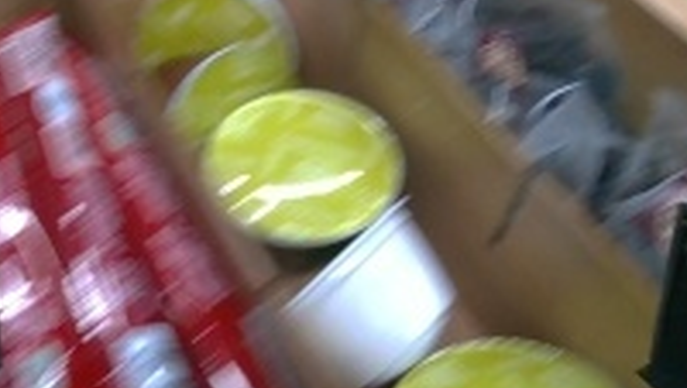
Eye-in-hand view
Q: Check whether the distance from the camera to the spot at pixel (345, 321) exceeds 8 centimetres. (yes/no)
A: Yes
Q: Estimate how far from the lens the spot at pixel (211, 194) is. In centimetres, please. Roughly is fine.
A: Approximately 16 centimetres
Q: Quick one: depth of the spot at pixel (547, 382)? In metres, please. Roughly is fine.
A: Approximately 0.18 metres
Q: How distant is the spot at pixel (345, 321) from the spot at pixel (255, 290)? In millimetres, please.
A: Approximately 34 millimetres
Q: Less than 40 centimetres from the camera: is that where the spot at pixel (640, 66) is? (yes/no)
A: Yes
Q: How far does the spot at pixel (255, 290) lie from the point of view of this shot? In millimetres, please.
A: Approximately 150 millimetres
